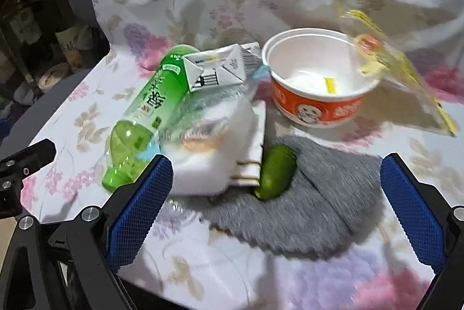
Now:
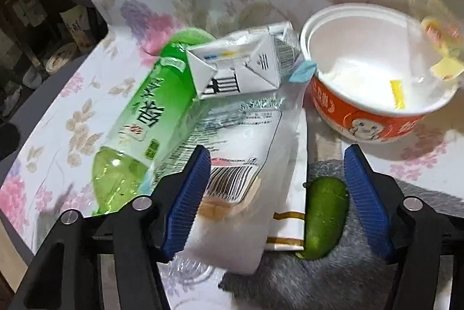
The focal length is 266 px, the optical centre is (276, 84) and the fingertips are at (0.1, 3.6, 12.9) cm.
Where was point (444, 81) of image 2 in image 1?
[365, 75]
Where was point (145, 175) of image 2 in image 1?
[149, 143]
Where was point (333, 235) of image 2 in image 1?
[282, 180]
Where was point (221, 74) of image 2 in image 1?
[206, 73]
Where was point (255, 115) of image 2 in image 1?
[228, 97]
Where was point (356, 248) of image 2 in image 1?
[301, 191]
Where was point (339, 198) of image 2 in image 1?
[286, 157]
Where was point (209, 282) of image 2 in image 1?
[193, 224]
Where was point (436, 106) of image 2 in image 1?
[359, 92]
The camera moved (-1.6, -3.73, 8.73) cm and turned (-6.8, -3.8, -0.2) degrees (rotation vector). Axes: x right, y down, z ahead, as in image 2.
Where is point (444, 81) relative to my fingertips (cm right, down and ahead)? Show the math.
In image 1: (365, 75)
Lens distortion: too large to triangulate
Depth by eye ~ 18.2 cm
Right of the camera ~ 13.5 cm
Down from the camera ~ -0.2 cm
From the fingertips = (right, down, depth) - fingertips = (13.5, -0.2, 18.2) - (0.1, 3.6, 12.9) = (13.4, -3.8, 5.3) cm
Between the fingers? no
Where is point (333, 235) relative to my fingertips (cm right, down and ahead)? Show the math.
In image 1: (282, 180)
Lens distortion: too large to triangulate
Depth by eye ~ 14.7 cm
Right of the camera ~ 3.6 cm
Down from the camera ~ 9.6 cm
From the fingertips = (right, down, depth) - fingertips = (3.6, 9.6, 14.7) - (0.1, 3.6, 12.9) = (3.5, 6.0, 1.8) cm
Between the fingers? no
